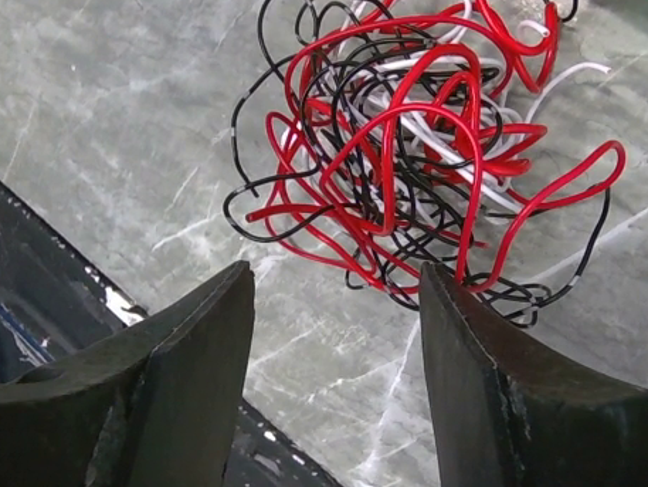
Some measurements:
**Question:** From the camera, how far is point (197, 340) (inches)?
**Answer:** 3.9 in, roughly.

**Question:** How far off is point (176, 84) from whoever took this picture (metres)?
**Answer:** 0.248 m.

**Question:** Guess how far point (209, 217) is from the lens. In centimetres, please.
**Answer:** The camera is 25.2 cm from point (209, 217).

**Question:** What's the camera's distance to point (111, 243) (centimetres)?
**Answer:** I'd say 28.2 cm.

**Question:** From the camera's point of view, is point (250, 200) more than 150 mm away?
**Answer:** Yes.

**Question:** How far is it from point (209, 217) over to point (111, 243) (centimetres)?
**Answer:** That's roughly 6.3 cm.

